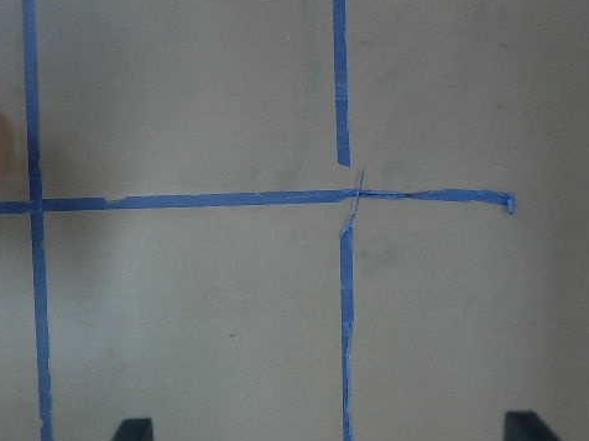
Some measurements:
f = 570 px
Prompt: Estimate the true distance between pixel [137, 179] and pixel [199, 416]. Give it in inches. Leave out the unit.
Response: 7.8

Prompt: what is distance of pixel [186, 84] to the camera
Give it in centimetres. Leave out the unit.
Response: 45.0

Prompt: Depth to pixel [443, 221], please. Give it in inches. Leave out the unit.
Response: 18.2

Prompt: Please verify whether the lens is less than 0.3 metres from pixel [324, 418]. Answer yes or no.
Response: no

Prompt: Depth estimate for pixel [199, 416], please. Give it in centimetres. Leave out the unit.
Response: 46.3

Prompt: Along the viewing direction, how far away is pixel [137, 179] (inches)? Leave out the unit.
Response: 17.8

